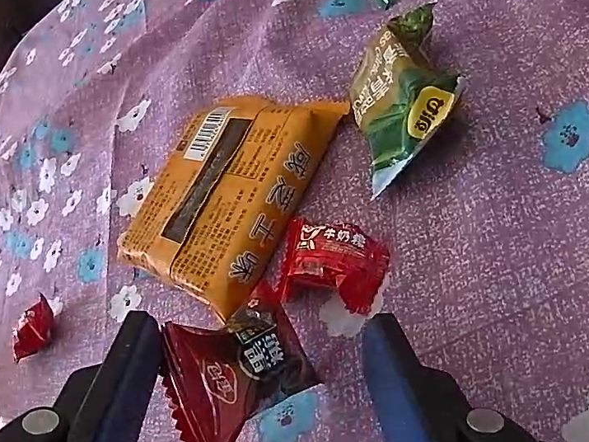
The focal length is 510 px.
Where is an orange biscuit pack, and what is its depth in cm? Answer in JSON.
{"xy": [208, 230], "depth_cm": 19.3}
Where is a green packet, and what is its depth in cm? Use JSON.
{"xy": [399, 92], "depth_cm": 16.5}
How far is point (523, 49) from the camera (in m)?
0.166
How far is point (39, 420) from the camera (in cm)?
7.5
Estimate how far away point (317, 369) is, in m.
0.158
